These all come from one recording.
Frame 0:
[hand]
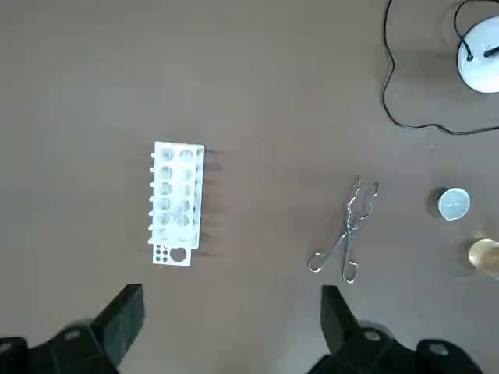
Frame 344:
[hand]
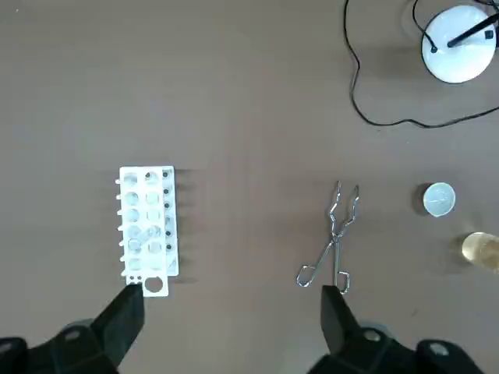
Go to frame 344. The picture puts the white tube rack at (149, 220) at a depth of 50 cm.
